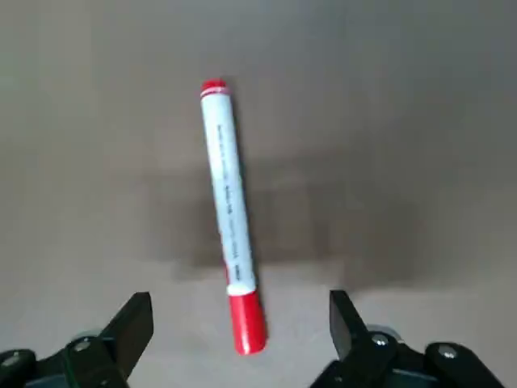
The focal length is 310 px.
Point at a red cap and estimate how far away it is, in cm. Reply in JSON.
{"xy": [246, 324], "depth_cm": 15.6}
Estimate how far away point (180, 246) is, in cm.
17.6
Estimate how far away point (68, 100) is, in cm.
19.5
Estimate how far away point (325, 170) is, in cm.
16.1
